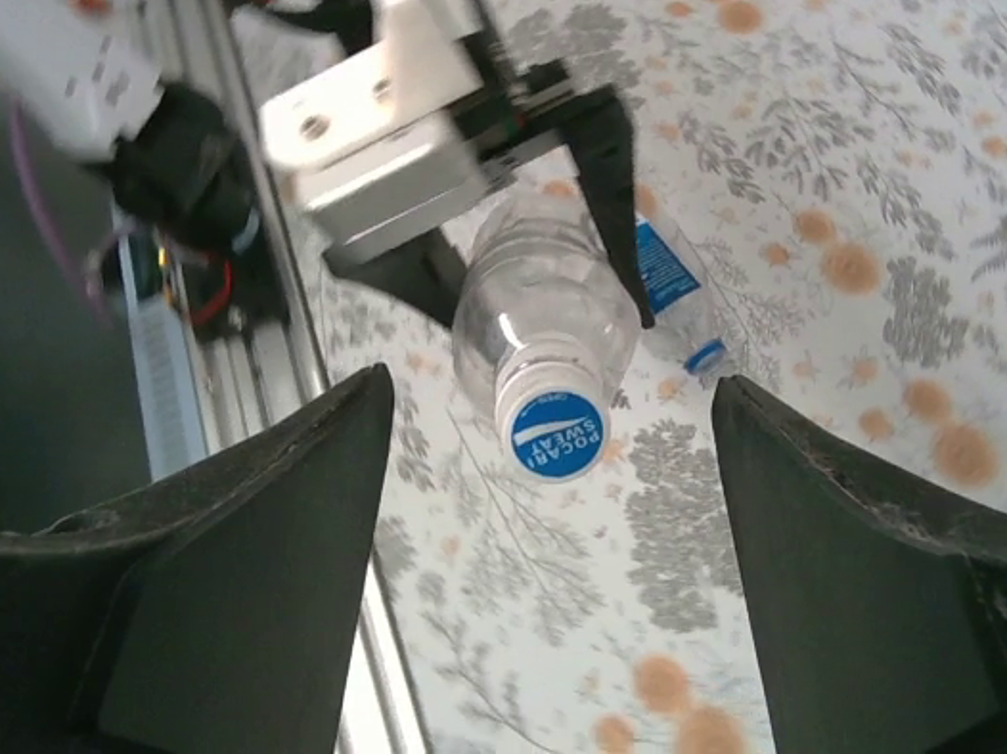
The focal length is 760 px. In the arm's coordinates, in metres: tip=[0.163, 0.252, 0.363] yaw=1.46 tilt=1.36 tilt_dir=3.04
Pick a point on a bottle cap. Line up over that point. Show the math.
Bottle cap: pixel (550, 404)
Spot straight below the gripper: (570, 465)
Error right in the picture: about -0.004 m
Error up in the picture: about 0.013 m
Picture right, in the arm's axes = (cos(yaw), sin(yaw)) = (cos(1.46), sin(1.46)) = (0.111, 0.994)
Picture up, in the arm's axes = (-sin(yaw), cos(yaw)) = (-0.994, 0.111)
Move = error right * picture right + error up * picture up = -0.004 * (0.111, 0.994) + 0.013 * (-0.994, 0.111) = (-0.013, -0.003) m
Goal = tip + move = (0.163, 0.252) + (-0.013, -0.003) = (0.150, 0.249) m
Length of the move = sqrt((-0.013)^2 + (-0.003)^2) = 0.013 m
Lined up already (within 0.02 m)? 0.013 < 0.02, so yes
